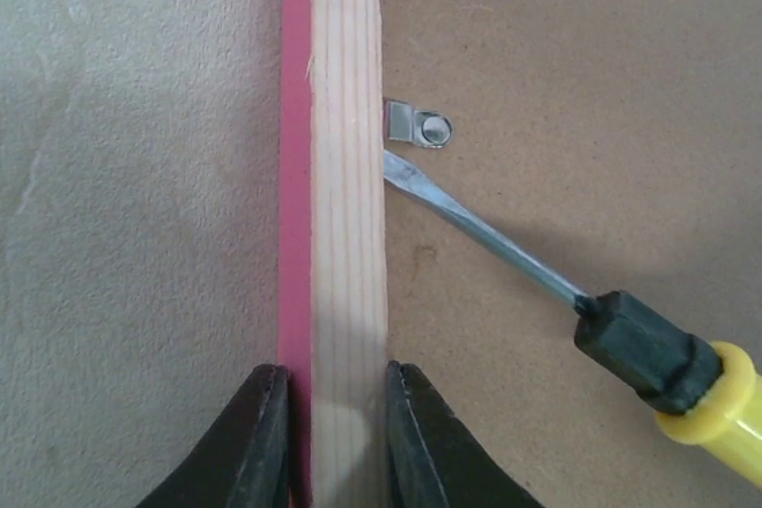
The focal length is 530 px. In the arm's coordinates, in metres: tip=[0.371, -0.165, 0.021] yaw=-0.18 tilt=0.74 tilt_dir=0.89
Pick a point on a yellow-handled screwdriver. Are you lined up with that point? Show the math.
Yellow-handled screwdriver: at (700, 384)
Spot straight below the gripper: (338, 396)
Offset right in the picture: about 0.049 m
Offset up in the picture: about 0.003 m
Picture right, in the arm's axes = (cos(yaw), sin(yaw)) = (cos(-0.18), sin(-0.18)) = (0.984, -0.179)
Picture up, in the arm's axes = (-sin(yaw), cos(yaw)) = (0.179, 0.984)
Move = offset right * picture right + offset up * picture up = 0.049 * (0.984, -0.179) + 0.003 * (0.179, 0.984) = (0.049, -0.006) m
Goal = tip + move = (0.371, -0.165) + (0.049, -0.006) = (0.420, -0.171) m
Length of the move = sqrt(0.049^2 + (-0.006)^2) = 0.049 m
Lined up (within 0.02 m)? 0.049 >= 0.02, so no
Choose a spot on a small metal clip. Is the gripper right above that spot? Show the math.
Small metal clip: at (415, 126)
Spot straight below the gripper: (338, 396)
Offset right in the picture: about 0.017 m
Offset up in the picture: about 0.053 m
Picture right, in the arm's axes = (cos(yaw), sin(yaw)) = (cos(-0.18), sin(-0.18)) = (0.984, -0.179)
Picture up, in the arm's axes = (-sin(yaw), cos(yaw)) = (0.179, 0.984)
Move = offset right * picture right + offset up * picture up = 0.017 * (0.984, -0.179) + 0.053 * (0.179, 0.984) = (0.026, 0.049) m
Goal = tip + move = (0.371, -0.165) + (0.026, 0.049) = (0.397, -0.116) m
Length of the move = sqrt(0.026^2 + 0.049^2) = 0.055 m
Lined up (within 0.02 m)? 0.055 >= 0.02, so no
